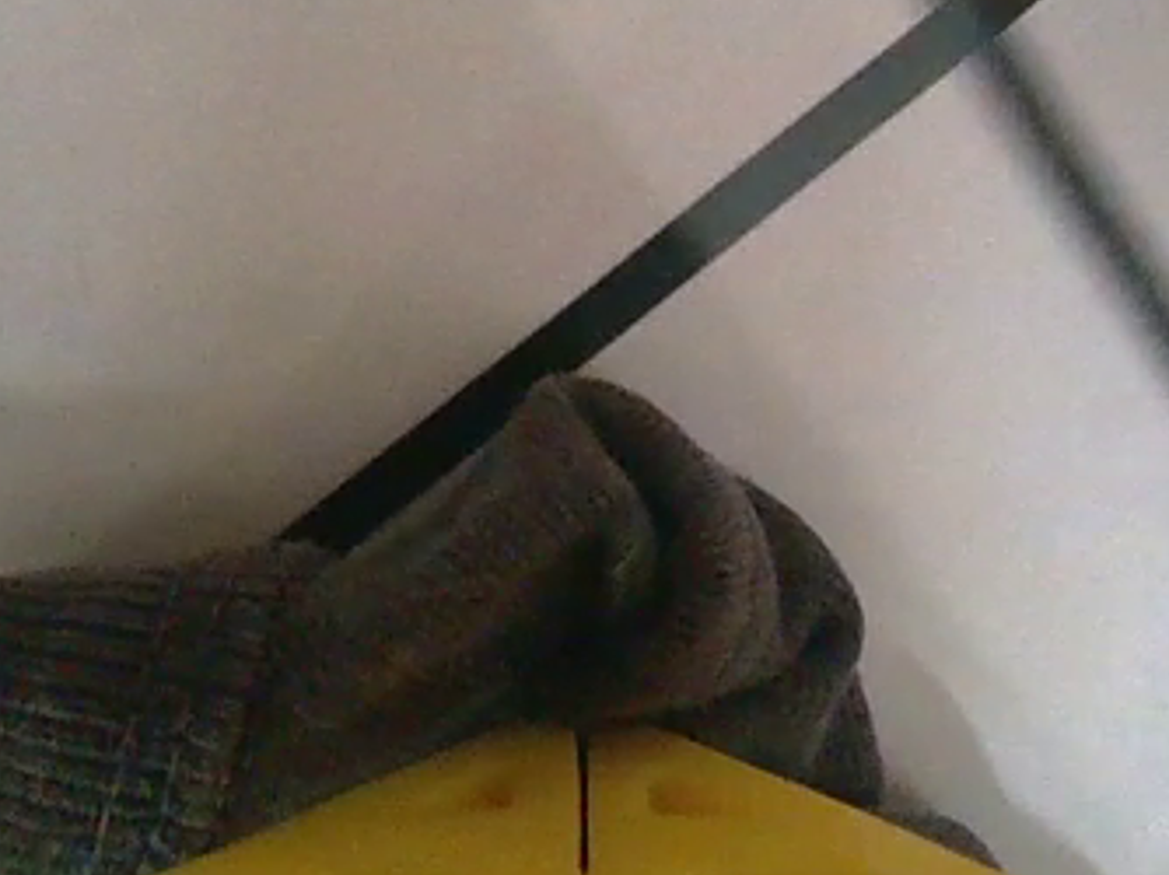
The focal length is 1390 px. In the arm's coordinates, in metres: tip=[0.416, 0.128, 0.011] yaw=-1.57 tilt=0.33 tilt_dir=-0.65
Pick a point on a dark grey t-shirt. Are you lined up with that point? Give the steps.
Dark grey t-shirt: at (194, 705)
Where the gripper would land: (562, 762)
Offset right in the image ≈ -0.023 m
Offset up in the image ≈ 0.015 m
Image right, in the arm's axes = (cos(yaw), sin(yaw)) = (cos(-1.57), sin(-1.57)) = (0.001, -1.000)
Image up, in the arm's axes = (-sin(yaw), cos(yaw)) = (1.000, 0.001)
Move = offset right * image right + offset up * image up = -0.023 * (0.001, -1.000) + 0.015 * (1.000, 0.001) = (0.015, 0.023) m
Target = tip + move = (0.416, 0.128) + (0.015, 0.023) = (0.431, 0.151) m
Distance to move = sqrt(0.015^2 + 0.023^2) = 0.027 m
Lined up (within 0.02 m)? 0.027 >= 0.02, so no
